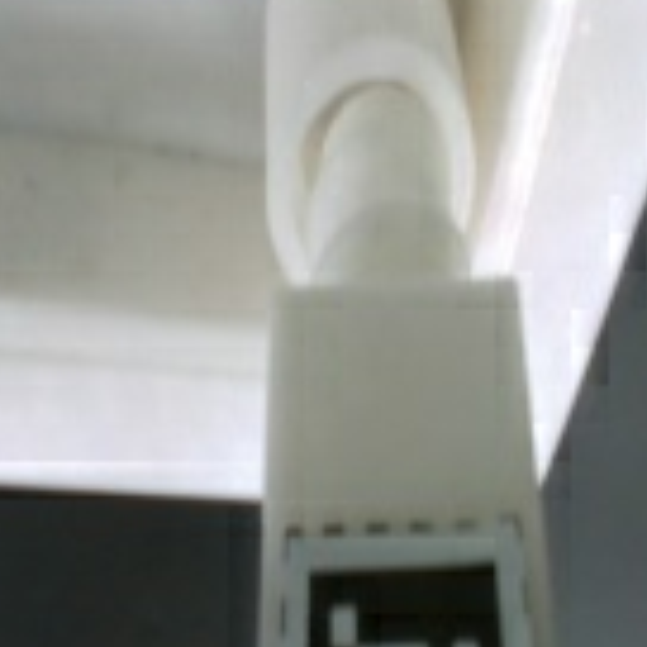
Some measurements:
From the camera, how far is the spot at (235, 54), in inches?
5.4 inches
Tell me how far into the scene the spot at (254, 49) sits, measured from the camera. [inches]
5.4 inches
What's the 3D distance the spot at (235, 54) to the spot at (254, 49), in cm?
0.3 centimetres
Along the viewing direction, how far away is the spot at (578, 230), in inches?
4.8 inches
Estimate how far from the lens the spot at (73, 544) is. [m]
0.200 metres
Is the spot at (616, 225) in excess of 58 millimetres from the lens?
Yes
